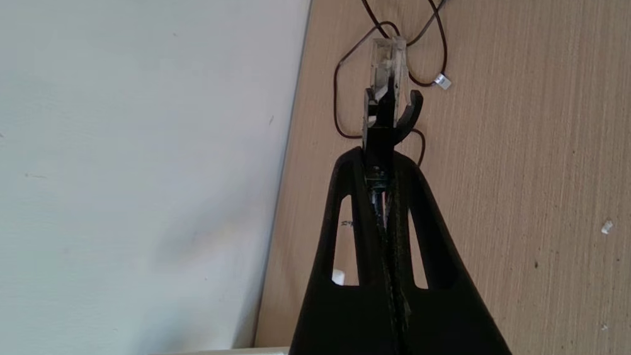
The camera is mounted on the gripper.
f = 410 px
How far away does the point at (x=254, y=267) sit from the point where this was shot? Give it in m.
0.557 meters
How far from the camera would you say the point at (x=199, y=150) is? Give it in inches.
19.5 inches
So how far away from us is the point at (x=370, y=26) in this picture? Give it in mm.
539 millimeters
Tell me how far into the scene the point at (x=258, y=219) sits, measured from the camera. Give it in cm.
56.2 centimeters
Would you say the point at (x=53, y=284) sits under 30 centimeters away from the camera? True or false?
False
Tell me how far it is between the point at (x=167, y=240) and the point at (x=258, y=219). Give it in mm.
131 millimeters
